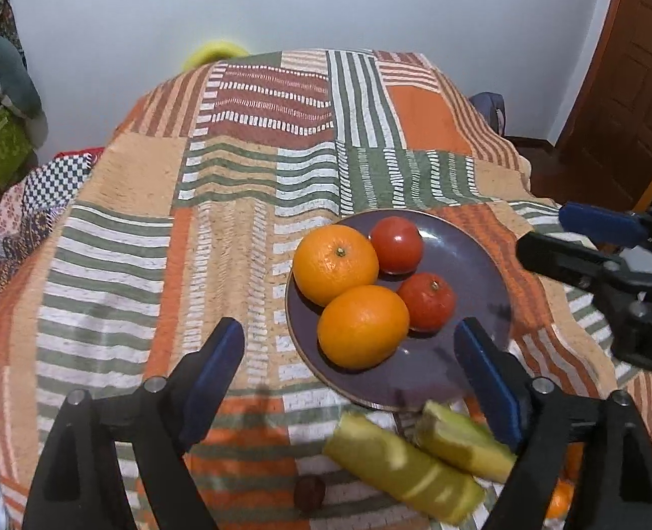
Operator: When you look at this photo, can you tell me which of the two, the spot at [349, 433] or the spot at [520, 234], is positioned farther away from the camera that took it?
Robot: The spot at [520, 234].
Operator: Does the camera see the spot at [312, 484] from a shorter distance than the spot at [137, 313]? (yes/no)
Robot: Yes.
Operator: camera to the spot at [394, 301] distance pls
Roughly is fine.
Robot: 196mm.
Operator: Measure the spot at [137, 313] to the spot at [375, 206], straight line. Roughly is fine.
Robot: 272mm.
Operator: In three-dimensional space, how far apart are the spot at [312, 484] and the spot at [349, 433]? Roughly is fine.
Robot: 45mm.
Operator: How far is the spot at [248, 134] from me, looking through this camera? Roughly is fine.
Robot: 357mm.
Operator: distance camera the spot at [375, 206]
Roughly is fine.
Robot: 344mm.
